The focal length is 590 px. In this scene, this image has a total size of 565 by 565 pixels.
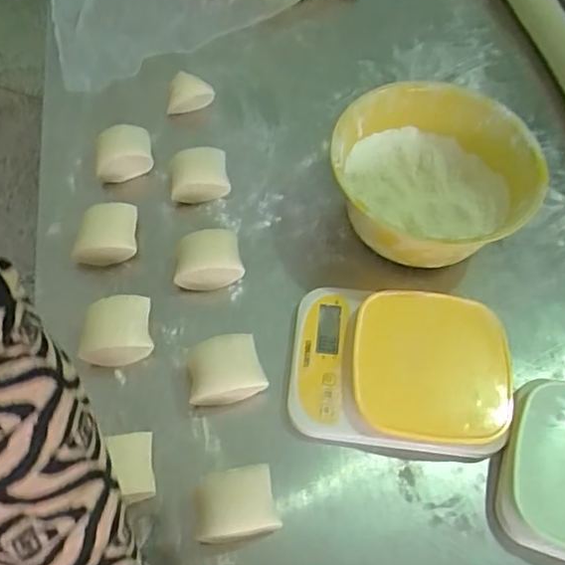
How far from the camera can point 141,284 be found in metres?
0.605

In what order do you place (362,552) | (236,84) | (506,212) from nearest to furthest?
(362,552) → (506,212) → (236,84)

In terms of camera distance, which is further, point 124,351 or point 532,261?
point 532,261

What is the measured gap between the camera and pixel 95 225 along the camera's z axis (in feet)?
1.943

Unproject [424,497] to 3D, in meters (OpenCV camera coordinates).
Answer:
(0.122, 0.185, 0.506)

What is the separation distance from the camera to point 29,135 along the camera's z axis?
1.579 m

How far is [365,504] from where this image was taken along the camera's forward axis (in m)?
0.498

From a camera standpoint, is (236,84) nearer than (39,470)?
No

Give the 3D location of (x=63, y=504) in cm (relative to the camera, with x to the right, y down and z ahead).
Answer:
(-11.1, 11.2, 29.6)

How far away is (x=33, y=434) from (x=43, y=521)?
0.045 meters

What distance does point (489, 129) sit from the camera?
2.032 feet

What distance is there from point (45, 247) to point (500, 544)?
510 millimetres

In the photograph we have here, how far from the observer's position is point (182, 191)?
2.036ft

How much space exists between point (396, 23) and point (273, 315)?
20.07 inches

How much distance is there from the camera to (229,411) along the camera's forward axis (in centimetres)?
54.2

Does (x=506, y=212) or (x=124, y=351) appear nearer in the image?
(x=124, y=351)

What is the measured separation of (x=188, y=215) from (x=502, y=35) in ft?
1.720

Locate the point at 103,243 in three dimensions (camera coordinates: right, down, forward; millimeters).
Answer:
(-177, -39, 585)

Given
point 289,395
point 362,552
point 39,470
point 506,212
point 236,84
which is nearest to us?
point 39,470

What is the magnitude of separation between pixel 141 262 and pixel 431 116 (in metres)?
0.350

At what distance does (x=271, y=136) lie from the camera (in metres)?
0.697

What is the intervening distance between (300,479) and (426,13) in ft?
2.249

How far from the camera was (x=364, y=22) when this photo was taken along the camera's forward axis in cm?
85.6
